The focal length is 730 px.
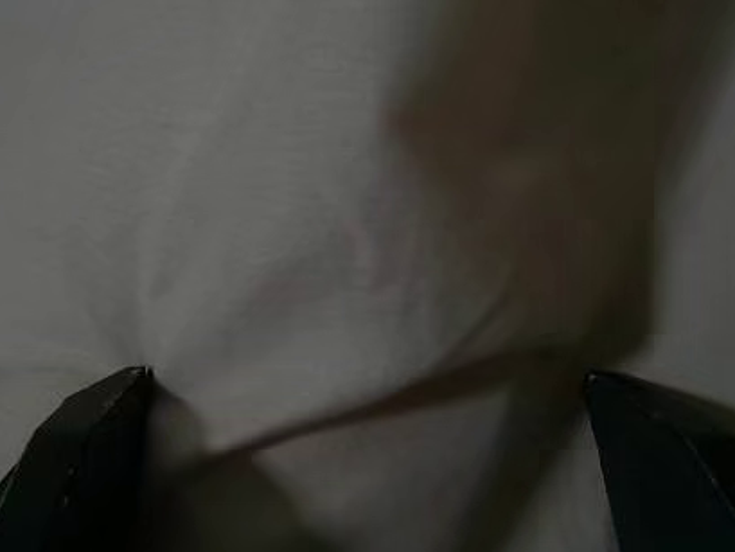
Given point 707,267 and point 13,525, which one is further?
point 707,267

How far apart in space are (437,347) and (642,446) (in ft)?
0.098

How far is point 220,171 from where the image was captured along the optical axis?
0.323 ft

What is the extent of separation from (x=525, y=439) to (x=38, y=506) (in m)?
0.065

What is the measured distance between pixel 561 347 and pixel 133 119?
7.4cm

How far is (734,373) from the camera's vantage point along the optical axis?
107 mm

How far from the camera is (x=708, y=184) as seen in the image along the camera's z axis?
0.116m

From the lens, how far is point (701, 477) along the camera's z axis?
84 millimetres

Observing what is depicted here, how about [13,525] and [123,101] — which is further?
[123,101]

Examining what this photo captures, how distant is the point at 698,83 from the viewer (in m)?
0.118

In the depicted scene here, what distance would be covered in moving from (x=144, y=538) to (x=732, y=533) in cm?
7.0

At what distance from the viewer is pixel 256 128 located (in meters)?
0.095

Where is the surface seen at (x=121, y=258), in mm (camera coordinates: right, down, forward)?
(-38, -3, 109)

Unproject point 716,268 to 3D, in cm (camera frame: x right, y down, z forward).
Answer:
(5.1, -0.1, 11.2)

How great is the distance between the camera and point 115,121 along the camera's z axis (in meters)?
0.115

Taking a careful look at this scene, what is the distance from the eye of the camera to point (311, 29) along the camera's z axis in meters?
0.090

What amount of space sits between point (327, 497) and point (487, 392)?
26mm

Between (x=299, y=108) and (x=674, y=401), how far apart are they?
62 mm

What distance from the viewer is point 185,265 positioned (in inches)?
3.98

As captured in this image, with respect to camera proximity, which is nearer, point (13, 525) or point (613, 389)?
point (13, 525)

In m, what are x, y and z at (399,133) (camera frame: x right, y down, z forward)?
(0.004, -0.017, 0.087)
